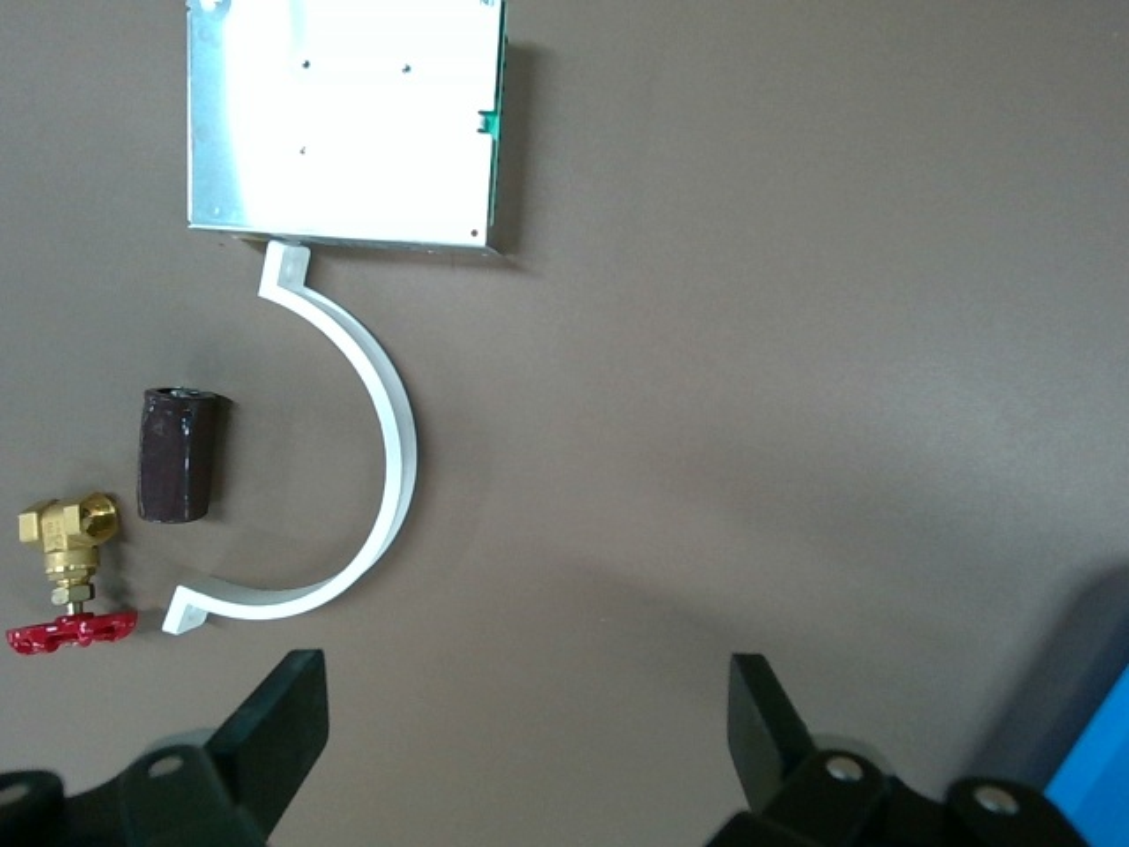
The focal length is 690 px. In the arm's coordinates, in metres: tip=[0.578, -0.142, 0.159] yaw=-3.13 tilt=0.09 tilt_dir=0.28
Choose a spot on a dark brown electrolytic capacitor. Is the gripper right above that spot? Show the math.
Dark brown electrolytic capacitor: at (179, 415)
Where the gripper would land: (579, 522)
Offset right in the picture ≈ -0.184 m
Offset up in the picture ≈ 0.056 m
Picture right, in the arm's axes = (cos(yaw), sin(yaw)) = (cos(-3.13), sin(-3.13)) = (-1.000, -0.012)
Picture up, in the arm's axes = (-sin(yaw), cos(yaw)) = (0.012, -1.000)
Move = offset right × picture right + offset up × picture up = -0.184 × (-1.000, -0.012) + 0.056 × (0.012, -1.000) = (0.185, -0.054) m
Target = tip + move = (0.578, -0.142) + (0.185, -0.054) = (0.763, -0.196) m
Length of the move = √(0.185² + (-0.054)²) = 0.193 m
Lined up (within 0.02 m)? 0.193 ≥ 0.02, so no
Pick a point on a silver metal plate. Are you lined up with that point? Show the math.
Silver metal plate: at (346, 115)
Where the gripper would land: (579, 522)
Offset right in the picture ≈ -0.088 m
Offset up in the picture ≈ 0.178 m
Picture right, in the arm's axes = (cos(yaw), sin(yaw)) = (cos(-3.13), sin(-3.13)) = (-1.000, -0.012)
Picture up, in the arm's axes = (-sin(yaw), cos(yaw)) = (0.012, -1.000)
Move = offset right × picture right + offset up × picture up = -0.088 × (-1.000, -0.012) + 0.178 × (0.012, -1.000) = (0.090, -0.177) m
Target = tip + move = (0.578, -0.142) + (0.090, -0.177) = (0.668, -0.319) m
Length of the move = √(0.090² + (-0.177)²) = 0.199 m
Lined up (within 0.02 m)? 0.199 ≥ 0.02, so no
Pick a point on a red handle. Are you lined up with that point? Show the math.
Red handle: at (89, 627)
Where the gripper would land: (579, 522)
Offset right in the picture ≈ -0.234 m
Offset up in the picture ≈ -0.044 m
Picture right, in the arm's axes = (cos(yaw), sin(yaw)) = (cos(-3.13), sin(-3.13)) = (-1.000, -0.012)
Picture up, in the arm's axes = (-sin(yaw), cos(yaw)) = (0.012, -1.000)
Move = offset right × picture right + offset up × picture up = -0.234 × (-1.000, -0.012) + (-0.044) × (0.012, -1.000) = (0.233, 0.047) m
Target = tip + move = (0.578, -0.142) + (0.233, 0.047) = (0.811, -0.095) m
Length of the move = √(0.233² + 0.047²) = 0.238 m
Lined up (within 0.02 m)? 0.238 ≥ 0.02, so no
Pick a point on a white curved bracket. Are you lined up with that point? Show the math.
White curved bracket: at (201, 599)
Where the gripper would land: (579, 522)
Offset right in the picture ≈ -0.181 m
Offset up in the picture ≈ -0.033 m
Picture right, in the arm's axes = (cos(yaw), sin(yaw)) = (cos(-3.13), sin(-3.13)) = (-1.000, -0.012)
Picture up, in the arm's axes = (-sin(yaw), cos(yaw)) = (0.012, -1.000)
Move = offset right × picture right + offset up × picture up = -0.181 × (-1.000, -0.012) + (-0.033) × (0.012, -1.000) = (0.181, 0.035) m
Target = tip + move = (0.578, -0.142) + (0.181, 0.035) = (0.759, -0.107) m
Length of the move = √(0.181² + 0.035²) = 0.184 m
Lined up (within 0.02 m)? 0.184 ≥ 0.02, so no
